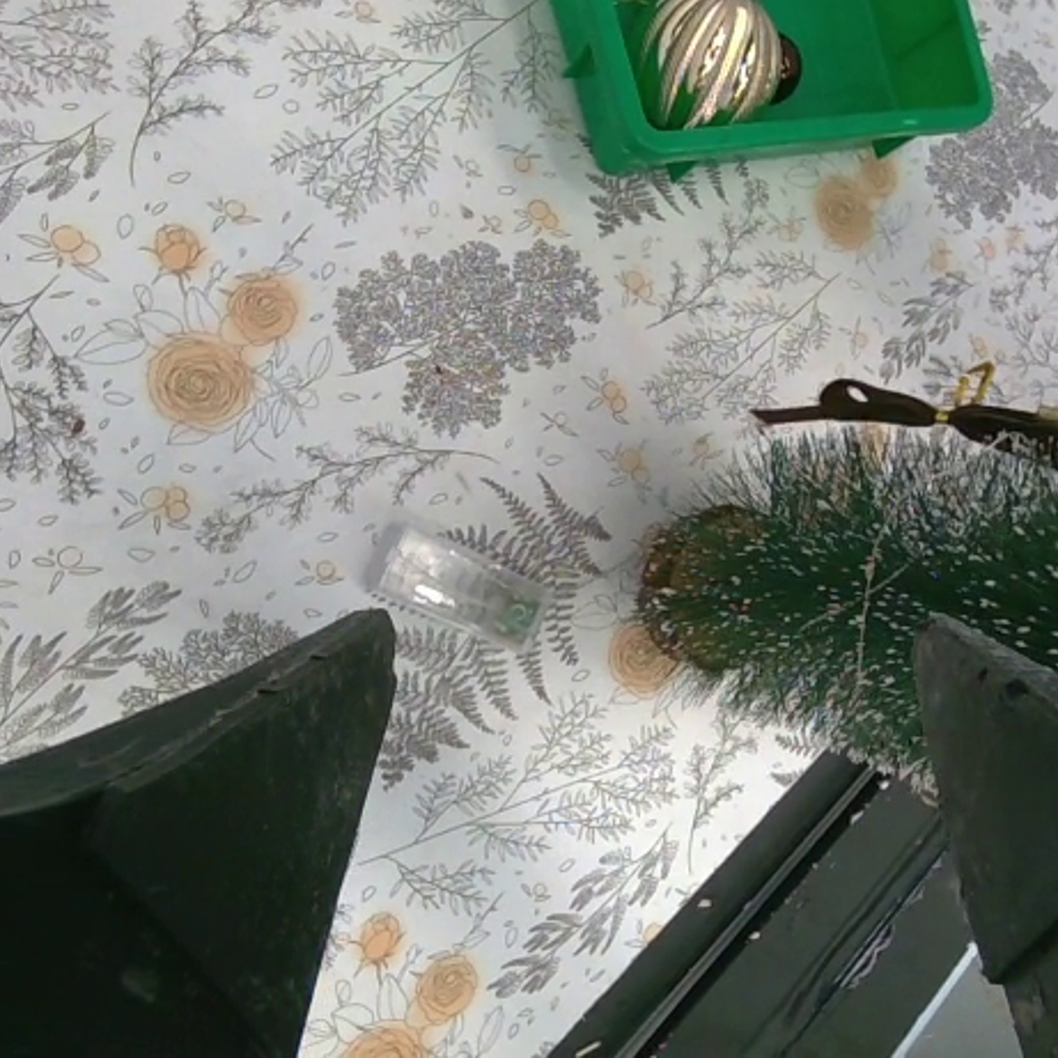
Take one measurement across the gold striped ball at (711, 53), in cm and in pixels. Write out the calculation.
True span ≈ 6.8 cm
Edges: (641, 53), (781, 53)
Apparent span = 781 − 641 = 140 px
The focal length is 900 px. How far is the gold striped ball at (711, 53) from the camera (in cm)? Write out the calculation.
Distance = focal length × true span ÷ apparent span = 900 × 6.8 ÷ 140 = 43.7 cm
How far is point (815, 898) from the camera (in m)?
0.489
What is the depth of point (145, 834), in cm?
7.8
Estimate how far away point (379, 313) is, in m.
0.405
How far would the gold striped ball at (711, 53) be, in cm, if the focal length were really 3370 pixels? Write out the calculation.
Distance = focal length × true span ÷ apparent span = 3370 × 6.8 ÷ 140 = 163.7 cm
